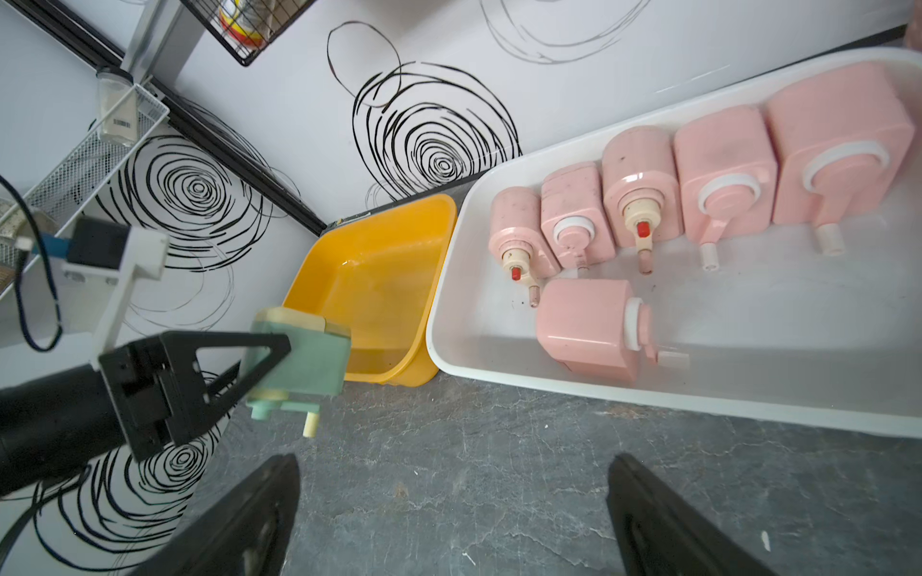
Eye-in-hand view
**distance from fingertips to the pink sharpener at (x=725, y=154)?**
275 mm.

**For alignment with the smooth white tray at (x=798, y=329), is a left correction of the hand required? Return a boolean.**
False

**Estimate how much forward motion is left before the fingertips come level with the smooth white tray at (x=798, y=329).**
127 mm.

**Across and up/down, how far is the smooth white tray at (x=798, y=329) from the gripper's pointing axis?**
240 mm right; 36 mm down.

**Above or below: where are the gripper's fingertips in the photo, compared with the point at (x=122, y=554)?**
Above.

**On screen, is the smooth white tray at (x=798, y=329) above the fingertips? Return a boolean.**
True.

